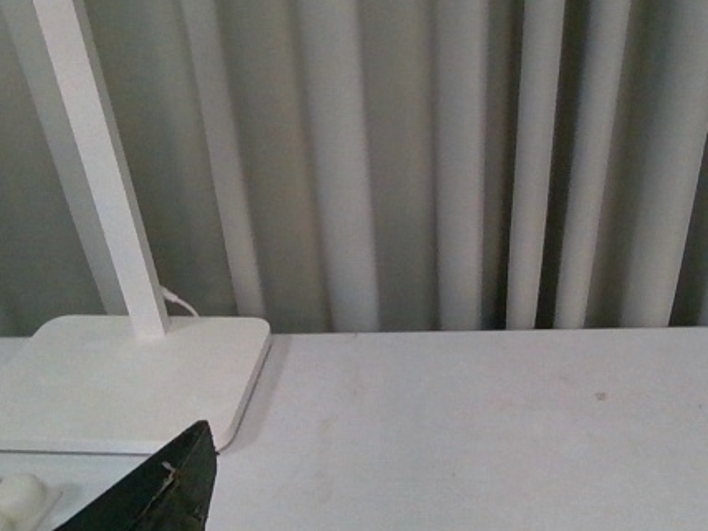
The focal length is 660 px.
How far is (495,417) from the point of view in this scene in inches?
19.36

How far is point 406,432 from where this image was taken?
19.01 inches

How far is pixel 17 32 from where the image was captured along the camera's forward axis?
54.0 cm

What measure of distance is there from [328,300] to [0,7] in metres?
0.362

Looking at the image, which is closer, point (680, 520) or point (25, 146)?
point (680, 520)

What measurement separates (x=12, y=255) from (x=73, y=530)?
67.2 cm

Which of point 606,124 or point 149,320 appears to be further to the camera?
point 149,320

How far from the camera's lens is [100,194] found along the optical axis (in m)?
0.508

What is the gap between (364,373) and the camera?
557 mm

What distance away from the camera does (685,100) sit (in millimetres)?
486

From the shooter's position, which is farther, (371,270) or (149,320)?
(371,270)

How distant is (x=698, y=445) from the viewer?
0.448m

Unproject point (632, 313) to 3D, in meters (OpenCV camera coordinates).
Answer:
(0.264, 0.045, 0.600)

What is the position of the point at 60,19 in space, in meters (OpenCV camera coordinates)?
(-0.186, -0.157, 0.445)

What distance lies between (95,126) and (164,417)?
21.1 centimetres

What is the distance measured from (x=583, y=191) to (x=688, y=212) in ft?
0.300

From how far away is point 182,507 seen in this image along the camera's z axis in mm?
88

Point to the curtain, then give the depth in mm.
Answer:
(550, 101), 517 mm
